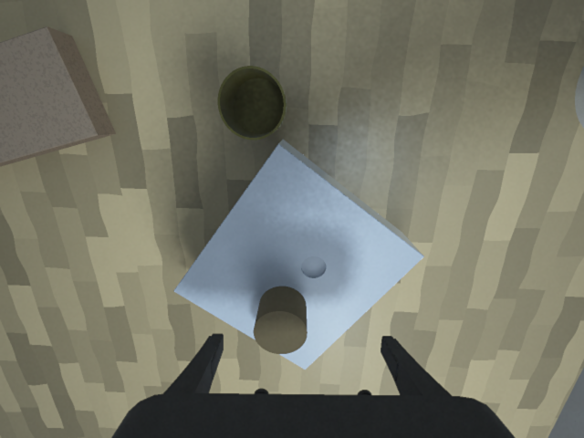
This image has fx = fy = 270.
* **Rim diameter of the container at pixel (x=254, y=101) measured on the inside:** 0.04 m
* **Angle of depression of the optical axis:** 70°
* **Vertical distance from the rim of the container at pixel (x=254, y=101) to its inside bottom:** 0.03 m
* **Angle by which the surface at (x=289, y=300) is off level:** 90°
